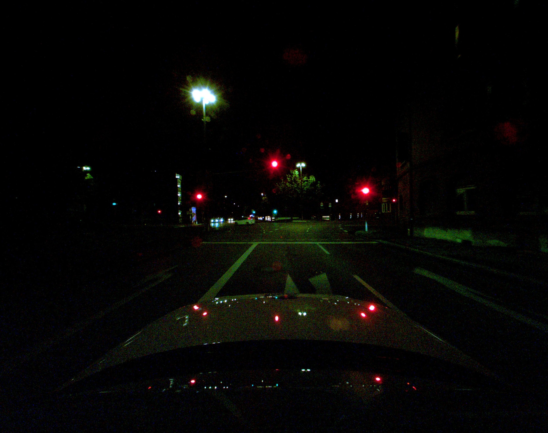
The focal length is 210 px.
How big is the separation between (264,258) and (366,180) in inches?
496

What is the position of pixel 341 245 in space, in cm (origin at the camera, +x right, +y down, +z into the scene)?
(315, 148, 1007)

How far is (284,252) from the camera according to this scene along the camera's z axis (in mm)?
8505

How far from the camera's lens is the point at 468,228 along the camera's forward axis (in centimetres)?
839

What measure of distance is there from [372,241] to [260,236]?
744 cm

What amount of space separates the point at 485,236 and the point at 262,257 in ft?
27.6

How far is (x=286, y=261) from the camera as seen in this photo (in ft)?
22.7

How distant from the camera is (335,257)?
23.8ft

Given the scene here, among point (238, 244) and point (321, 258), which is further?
point (238, 244)

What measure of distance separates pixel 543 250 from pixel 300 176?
46787 millimetres

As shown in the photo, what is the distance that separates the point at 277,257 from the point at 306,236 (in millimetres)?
7427

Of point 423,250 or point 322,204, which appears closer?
point 423,250

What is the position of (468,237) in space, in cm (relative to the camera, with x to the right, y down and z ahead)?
(781, 90, 840)

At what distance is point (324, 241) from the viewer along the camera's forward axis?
11555 millimetres

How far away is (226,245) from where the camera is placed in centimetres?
1073

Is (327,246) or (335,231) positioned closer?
(327,246)

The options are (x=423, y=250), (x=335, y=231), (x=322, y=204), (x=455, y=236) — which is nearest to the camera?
(x=423, y=250)

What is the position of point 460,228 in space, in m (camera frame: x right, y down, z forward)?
(7.79, 0.56, 8.74)

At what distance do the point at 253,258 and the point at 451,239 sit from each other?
869cm

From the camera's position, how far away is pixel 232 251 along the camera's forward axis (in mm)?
8942

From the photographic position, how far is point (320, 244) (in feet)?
34.6

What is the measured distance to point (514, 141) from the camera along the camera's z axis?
6.75 metres

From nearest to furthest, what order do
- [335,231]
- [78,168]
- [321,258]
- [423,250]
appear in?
[321,258], [423,250], [335,231], [78,168]
